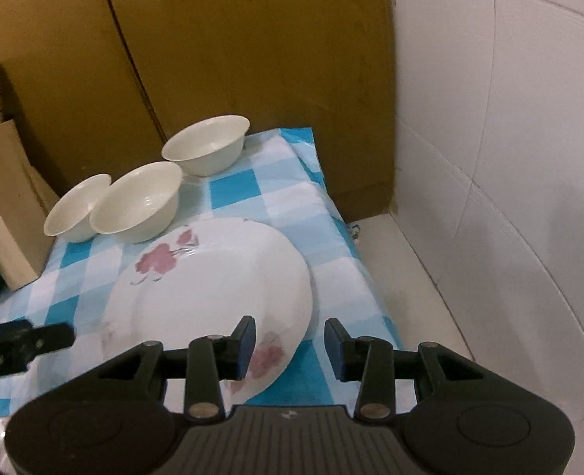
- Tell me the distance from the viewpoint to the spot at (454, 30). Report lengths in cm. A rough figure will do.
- around 24 centimeters
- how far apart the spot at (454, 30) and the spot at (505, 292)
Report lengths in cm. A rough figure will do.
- around 33 centimeters
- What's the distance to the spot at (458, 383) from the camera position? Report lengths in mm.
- around 59 millimeters
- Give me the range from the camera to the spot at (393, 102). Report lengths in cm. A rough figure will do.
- around 44 centimeters
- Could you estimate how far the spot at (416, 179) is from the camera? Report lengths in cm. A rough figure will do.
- around 46 centimeters
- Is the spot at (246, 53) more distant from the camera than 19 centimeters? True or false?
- true
